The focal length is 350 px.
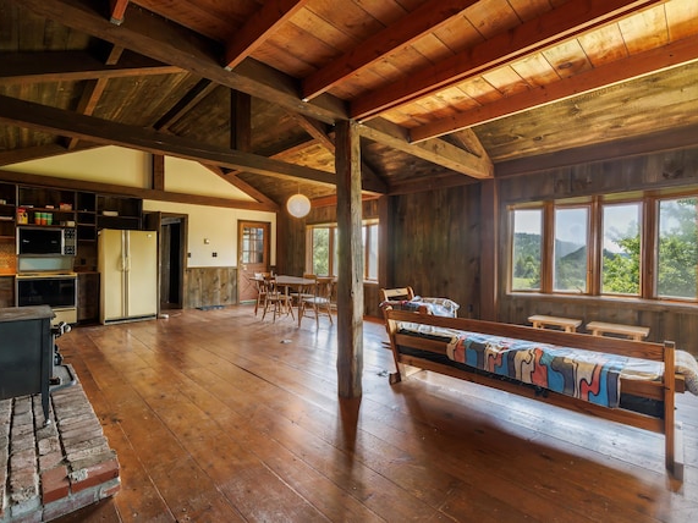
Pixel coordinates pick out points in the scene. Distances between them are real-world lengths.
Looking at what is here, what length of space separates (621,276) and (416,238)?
2842mm

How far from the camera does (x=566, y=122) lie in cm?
407

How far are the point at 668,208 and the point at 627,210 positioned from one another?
35 cm

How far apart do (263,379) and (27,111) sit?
3.14 meters

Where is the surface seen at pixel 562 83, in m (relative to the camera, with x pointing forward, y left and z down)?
(2.71, -1.63, -1.36)

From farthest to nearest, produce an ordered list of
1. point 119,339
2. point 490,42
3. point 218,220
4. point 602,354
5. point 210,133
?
1. point 218,220
2. point 210,133
3. point 119,339
4. point 602,354
5. point 490,42

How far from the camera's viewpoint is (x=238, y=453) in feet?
6.62

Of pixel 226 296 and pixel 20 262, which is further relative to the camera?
pixel 226 296

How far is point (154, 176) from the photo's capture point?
6690mm

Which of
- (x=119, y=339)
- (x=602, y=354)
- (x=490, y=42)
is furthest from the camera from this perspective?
(x=119, y=339)

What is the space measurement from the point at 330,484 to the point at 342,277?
152 cm

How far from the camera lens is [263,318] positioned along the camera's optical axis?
20.6 feet

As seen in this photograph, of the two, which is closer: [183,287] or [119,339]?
[119,339]

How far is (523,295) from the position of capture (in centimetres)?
495

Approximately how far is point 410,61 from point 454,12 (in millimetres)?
675

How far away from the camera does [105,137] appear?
3383 millimetres

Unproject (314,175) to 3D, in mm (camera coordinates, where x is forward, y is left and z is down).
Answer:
(5367, 540, -1337)

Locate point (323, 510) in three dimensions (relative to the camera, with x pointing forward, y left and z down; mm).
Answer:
(1584, 120, 1138)

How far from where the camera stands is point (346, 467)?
1912 millimetres

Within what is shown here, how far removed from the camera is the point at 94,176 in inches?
236

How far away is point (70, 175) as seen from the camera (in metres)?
5.74

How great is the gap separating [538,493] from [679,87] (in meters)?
3.85

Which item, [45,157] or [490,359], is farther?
[45,157]
